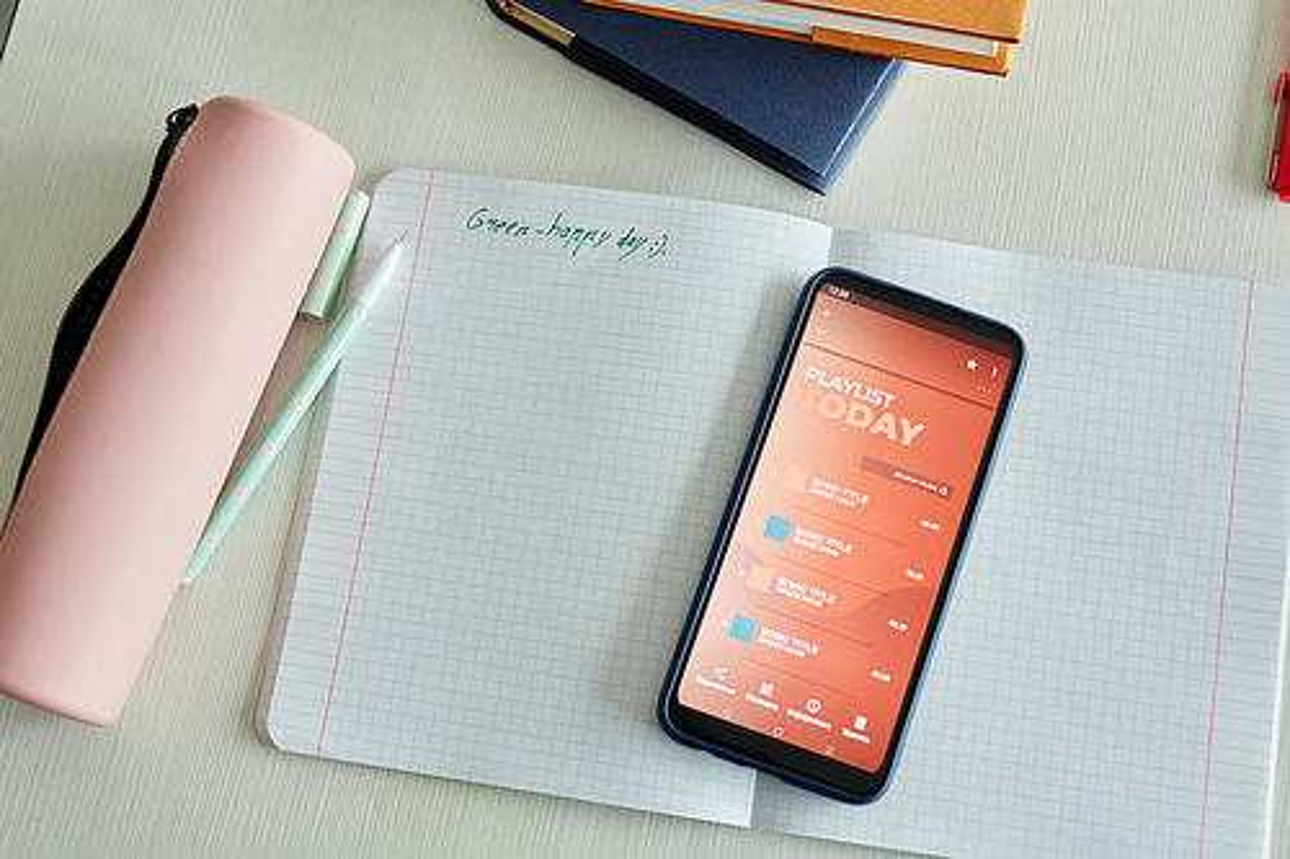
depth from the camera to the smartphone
around 41.7 cm
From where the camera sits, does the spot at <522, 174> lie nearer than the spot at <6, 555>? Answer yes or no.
no
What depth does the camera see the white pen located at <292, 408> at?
around 42.8 cm
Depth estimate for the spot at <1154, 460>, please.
around 43.1 cm
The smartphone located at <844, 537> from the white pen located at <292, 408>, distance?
around 17.9 cm
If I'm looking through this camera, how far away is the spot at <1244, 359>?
around 43.5 cm
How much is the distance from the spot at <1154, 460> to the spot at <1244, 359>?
around 4.5 cm
